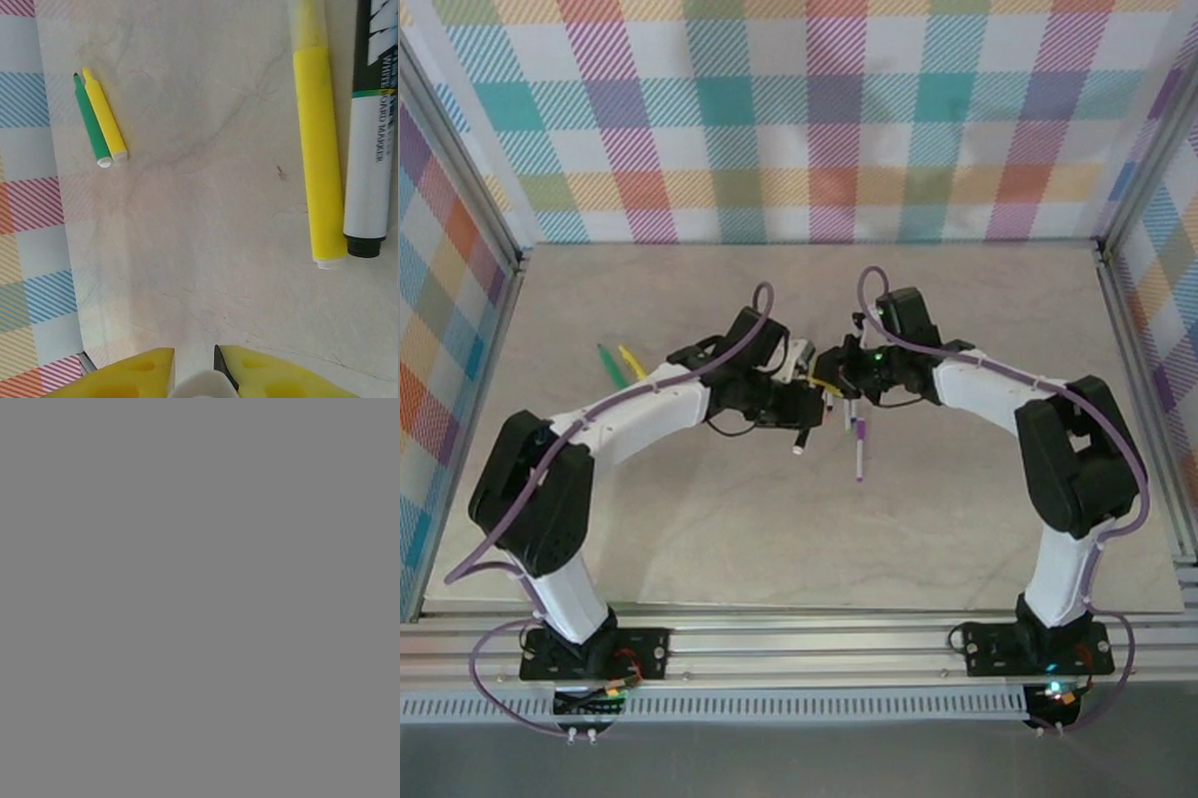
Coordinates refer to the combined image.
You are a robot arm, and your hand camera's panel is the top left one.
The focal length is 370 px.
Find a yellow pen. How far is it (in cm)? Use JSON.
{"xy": [106, 116], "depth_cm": 36.4}
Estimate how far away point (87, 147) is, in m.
0.457
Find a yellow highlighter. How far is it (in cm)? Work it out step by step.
Pixel: (317, 151)
Opposite edges: (300, 133), (335, 130)
Apparent size = √((335 − 300)² + (133 − 130)²) = 35 px
Physical size ≈ 1.5 cm
Depth = focal length × physical size / apparent size = 370 × 1.5 / 35 = 15.9 cm
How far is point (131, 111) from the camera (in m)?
0.336
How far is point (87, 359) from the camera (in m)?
0.688
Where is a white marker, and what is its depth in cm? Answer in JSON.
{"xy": [369, 179], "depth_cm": 14.7}
